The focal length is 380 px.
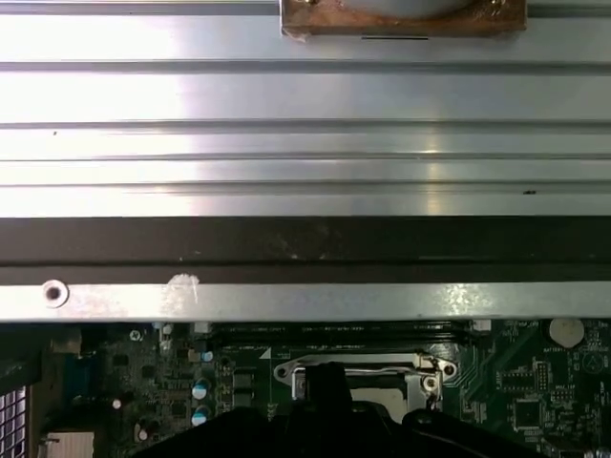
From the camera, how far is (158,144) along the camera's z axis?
24.9cm

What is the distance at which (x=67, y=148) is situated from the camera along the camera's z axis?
0.807 feet

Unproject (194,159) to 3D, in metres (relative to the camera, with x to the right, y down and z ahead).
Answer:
(-0.073, -0.049, 0.252)

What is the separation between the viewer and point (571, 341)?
0.210 m

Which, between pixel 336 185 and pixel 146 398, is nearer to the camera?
pixel 146 398

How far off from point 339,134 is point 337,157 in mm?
16

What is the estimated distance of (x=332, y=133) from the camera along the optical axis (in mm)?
249

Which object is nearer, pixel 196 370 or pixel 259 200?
pixel 196 370

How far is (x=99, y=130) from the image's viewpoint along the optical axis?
24.7 centimetres

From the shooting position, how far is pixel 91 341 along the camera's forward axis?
0.652ft

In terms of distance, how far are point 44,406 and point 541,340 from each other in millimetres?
266

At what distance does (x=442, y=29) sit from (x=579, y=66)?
10.0cm

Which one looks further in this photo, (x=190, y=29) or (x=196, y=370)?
(x=190, y=29)

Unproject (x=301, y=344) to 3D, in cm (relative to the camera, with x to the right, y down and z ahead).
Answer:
(-0.1, 6.3, 21.2)

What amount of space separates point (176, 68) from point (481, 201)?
0.722ft

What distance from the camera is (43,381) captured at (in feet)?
0.596

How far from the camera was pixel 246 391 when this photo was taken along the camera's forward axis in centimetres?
20.7

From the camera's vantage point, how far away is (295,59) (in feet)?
0.808

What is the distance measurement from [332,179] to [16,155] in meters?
0.207

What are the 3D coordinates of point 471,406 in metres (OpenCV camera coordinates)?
(0.095, 0.099, 0.212)

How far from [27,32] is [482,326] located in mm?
328
